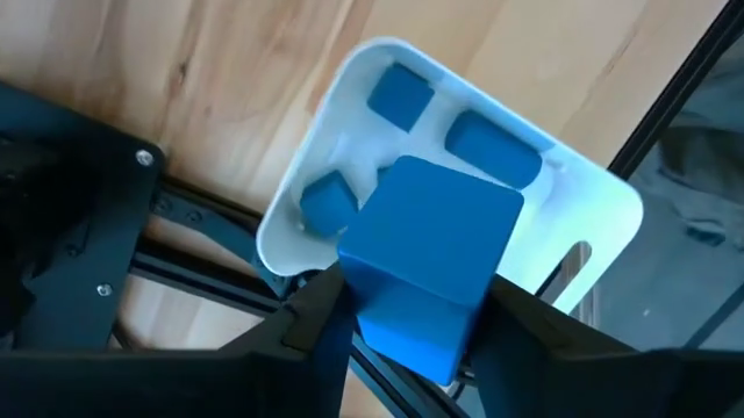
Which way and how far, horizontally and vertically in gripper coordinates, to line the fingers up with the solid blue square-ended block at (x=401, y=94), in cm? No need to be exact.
1 cm to the right, 4 cm up
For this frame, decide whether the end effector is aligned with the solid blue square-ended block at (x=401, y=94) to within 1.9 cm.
no
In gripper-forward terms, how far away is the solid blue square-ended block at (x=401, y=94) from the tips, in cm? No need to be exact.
~14 cm
